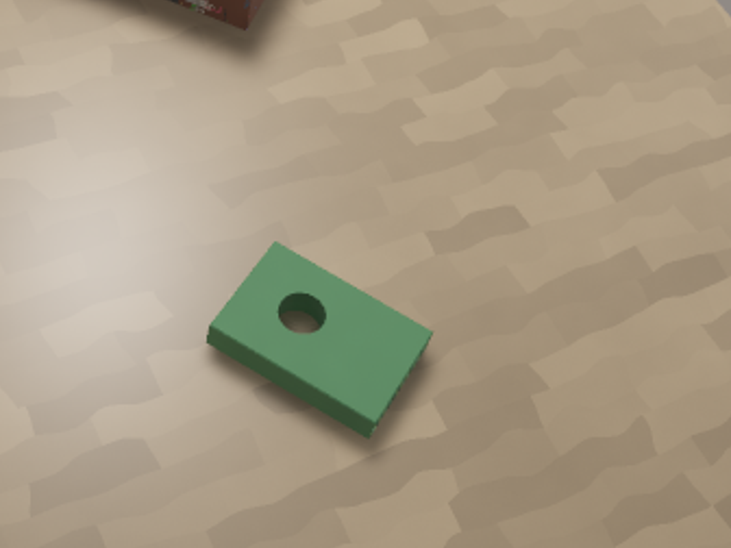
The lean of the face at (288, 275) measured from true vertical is 90°.
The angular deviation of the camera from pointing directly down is 36°.
